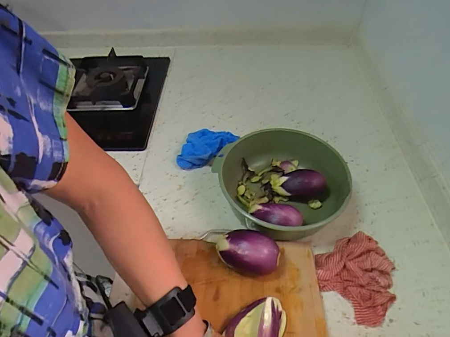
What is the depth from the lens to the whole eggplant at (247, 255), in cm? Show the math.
Opposite edges: (217, 252), (280, 252)
Actual span across the view: about 10.0 cm
Span in pixels = 280 - 217 = 63 px
Focal length: about 300 px
Depth = focal length * actual span / span in pixels = 300 * 10.0 / 63 = 47.6 cm
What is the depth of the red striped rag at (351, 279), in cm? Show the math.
Opposite edges: (359, 231), (359, 325)
Actual span across the view: about 15.0 cm
Span in pixels = 325 - 231 = 94 px
Depth = focal length * actual span / span in pixels = 300 * 15.0 / 94 = 47.9 cm
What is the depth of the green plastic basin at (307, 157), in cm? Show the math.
Opposite edges: (212, 171), (350, 171)
Actual span across the view: about 26.4 cm
Span in pixels = 350 - 212 = 138 px
Depth = focal length * actual span / span in pixels = 300 * 26.4 / 138 = 57.4 cm
